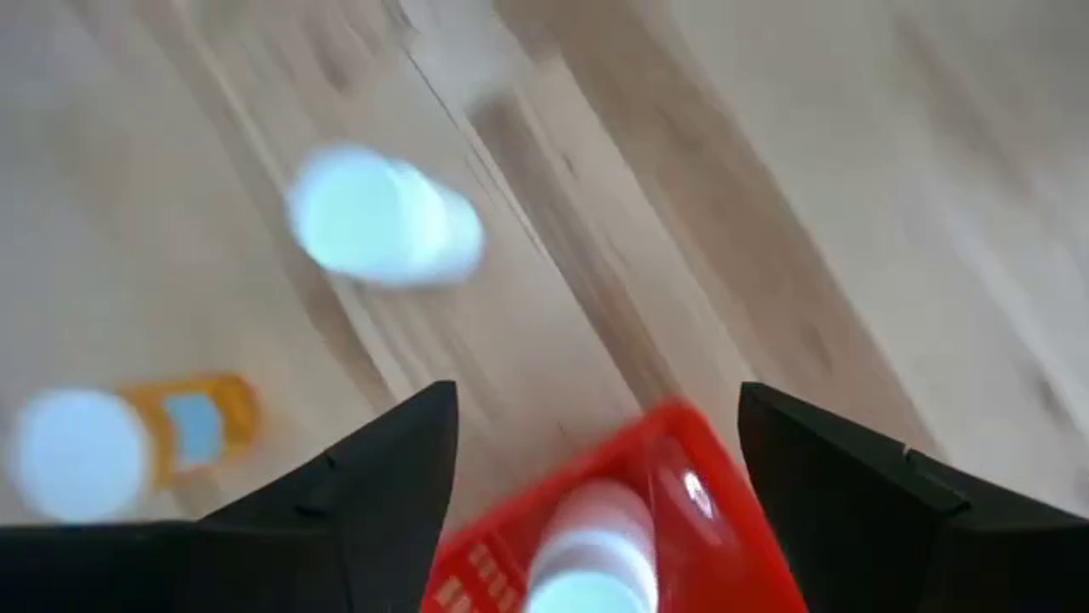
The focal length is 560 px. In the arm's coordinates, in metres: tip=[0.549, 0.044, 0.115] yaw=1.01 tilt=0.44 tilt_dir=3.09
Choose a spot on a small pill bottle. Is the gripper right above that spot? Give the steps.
Small pill bottle: pixel (108, 445)
Going straight down, the gripper lands at: (643, 360)
Error right in the image ≈ -0.172 m
Error up in the image ≈ -0.027 m
Image right, in the arm's axes = (cos(yaw), sin(yaw)) = (cos(1.01), sin(1.01)) = (0.532, 0.847)
Image up, in the arm's axes = (-sin(yaw), cos(yaw)) = (-0.847, 0.532)
Move = error right * image right + error up * image up = -0.172 * (0.532, 0.847) + (-0.027) * (-0.847, 0.532) = (-0.069, -0.160) m
New position = tip + move = (0.549, 0.044) + (-0.069, -0.160) = (0.480, -0.116) m
Distance to move = sqrt((-0.069)^2 + (-0.160)^2) = 0.174 m
Lined up (within 0.02 m)? 0.174 >= 0.02, so no
